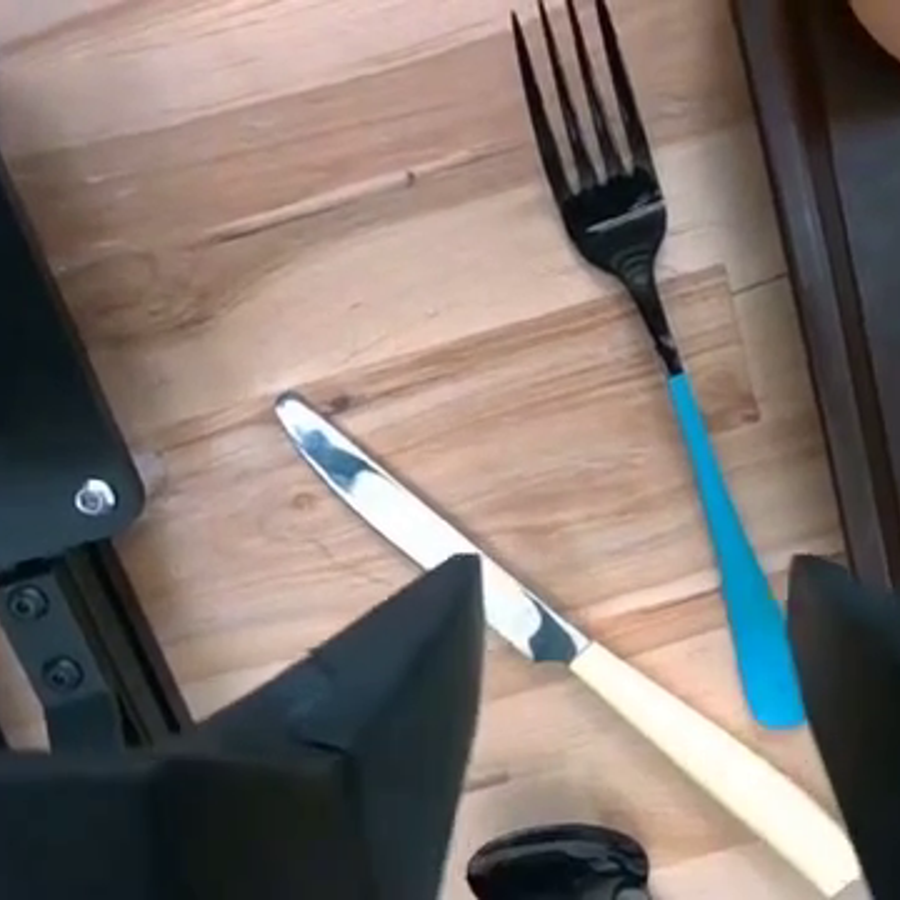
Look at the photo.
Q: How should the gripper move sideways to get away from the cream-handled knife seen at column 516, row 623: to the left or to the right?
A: right
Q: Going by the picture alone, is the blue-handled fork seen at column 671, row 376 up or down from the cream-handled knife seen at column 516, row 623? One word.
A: up
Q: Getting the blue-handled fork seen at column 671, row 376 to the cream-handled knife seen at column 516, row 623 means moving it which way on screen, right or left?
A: left
